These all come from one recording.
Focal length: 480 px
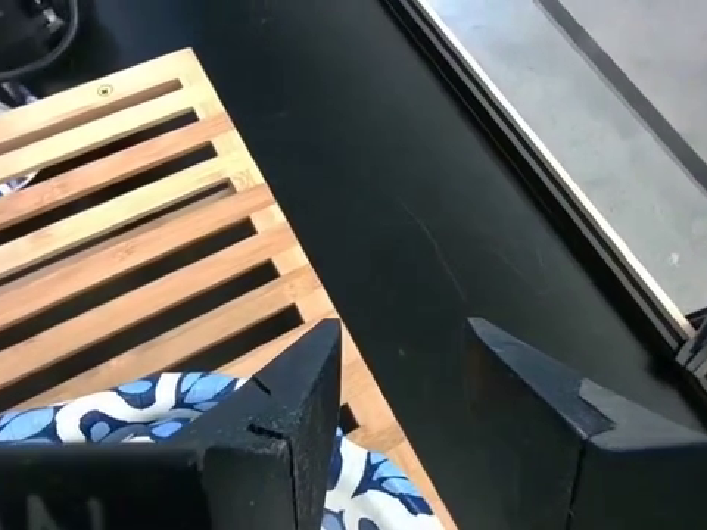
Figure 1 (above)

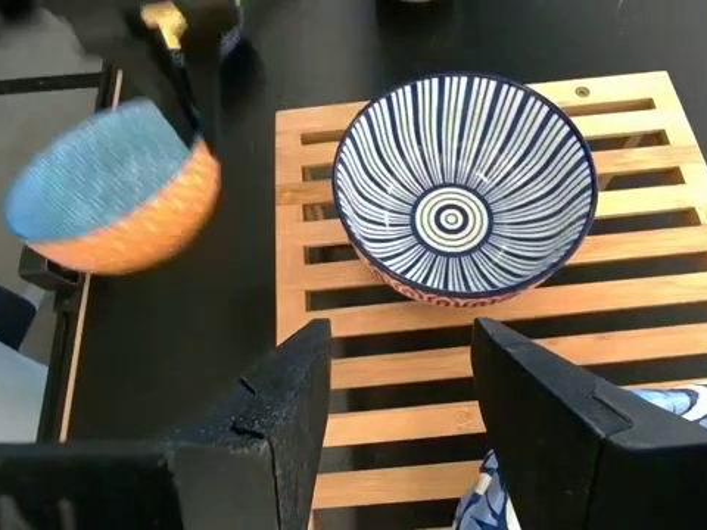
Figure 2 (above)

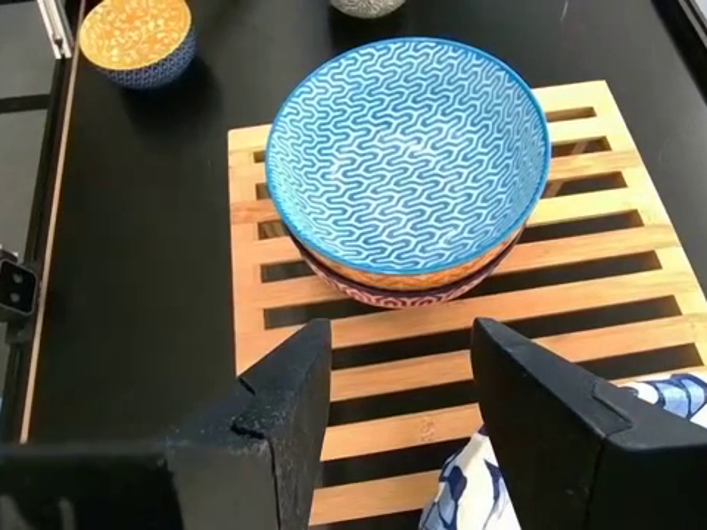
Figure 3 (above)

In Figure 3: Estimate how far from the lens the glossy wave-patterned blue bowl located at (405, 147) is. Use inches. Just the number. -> 8.7
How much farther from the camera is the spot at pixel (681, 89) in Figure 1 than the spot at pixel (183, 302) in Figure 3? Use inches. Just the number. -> 46.3
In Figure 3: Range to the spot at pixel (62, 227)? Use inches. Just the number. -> 18.7
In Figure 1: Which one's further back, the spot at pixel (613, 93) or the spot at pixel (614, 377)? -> spot at pixel (613, 93)
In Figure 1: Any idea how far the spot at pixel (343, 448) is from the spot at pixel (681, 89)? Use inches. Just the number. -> 78.2
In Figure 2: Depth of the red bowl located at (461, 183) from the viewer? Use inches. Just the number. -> 10.1
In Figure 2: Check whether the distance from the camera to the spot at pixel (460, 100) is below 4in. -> No.
